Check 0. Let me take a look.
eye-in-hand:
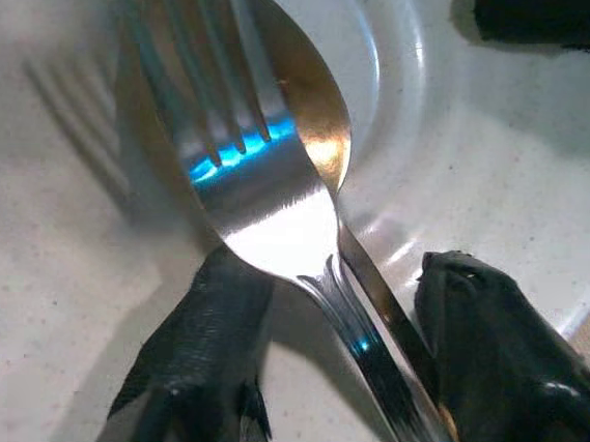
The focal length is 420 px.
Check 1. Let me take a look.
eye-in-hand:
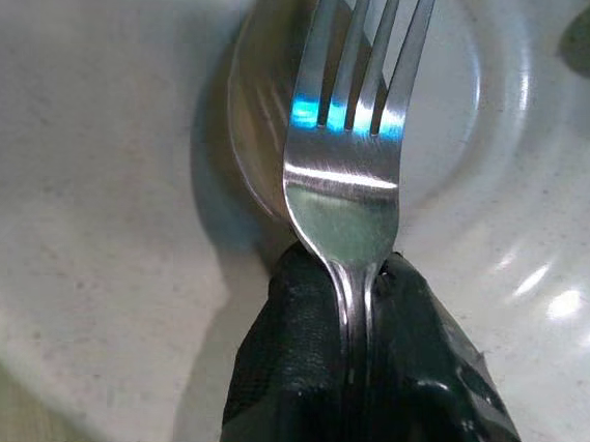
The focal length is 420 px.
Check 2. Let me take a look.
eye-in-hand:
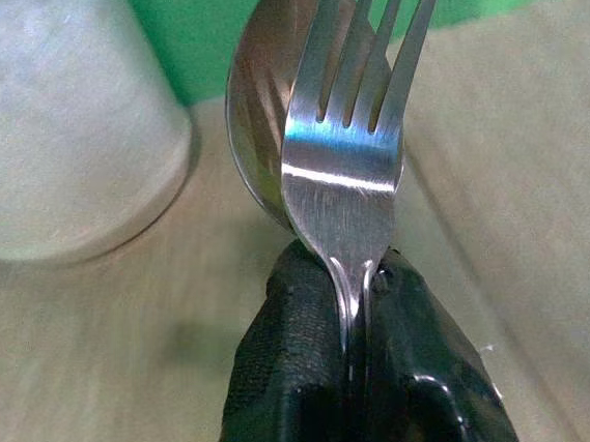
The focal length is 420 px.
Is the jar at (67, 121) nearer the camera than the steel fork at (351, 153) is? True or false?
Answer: False
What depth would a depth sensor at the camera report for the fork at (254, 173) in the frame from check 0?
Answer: 0.087 m, roughly.
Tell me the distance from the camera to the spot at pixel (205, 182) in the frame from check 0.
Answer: Looks like 0.087 m.
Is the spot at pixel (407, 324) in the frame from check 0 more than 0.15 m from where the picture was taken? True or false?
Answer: False
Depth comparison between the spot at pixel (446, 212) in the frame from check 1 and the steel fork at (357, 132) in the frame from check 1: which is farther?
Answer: I'd go with the spot at pixel (446, 212) in the frame from check 1.
